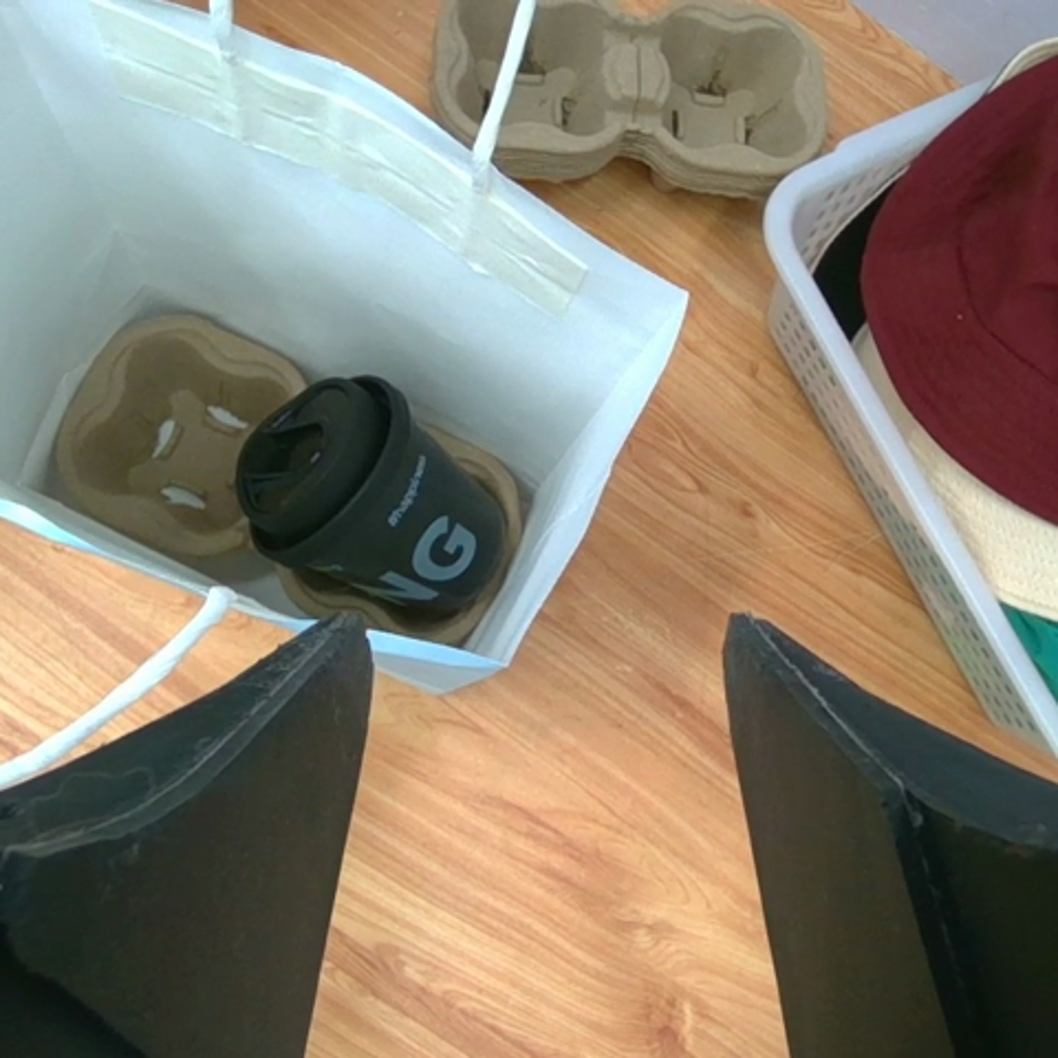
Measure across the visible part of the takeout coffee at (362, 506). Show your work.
Real span ≈ 12.1 cm
Opposite edges: (274, 414), (463, 611)
Span in the image = sqrt((463 - 274)^2 + (611 - 414)^2) = 273 px
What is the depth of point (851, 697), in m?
0.10
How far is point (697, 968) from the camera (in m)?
0.48
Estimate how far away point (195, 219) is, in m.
0.35
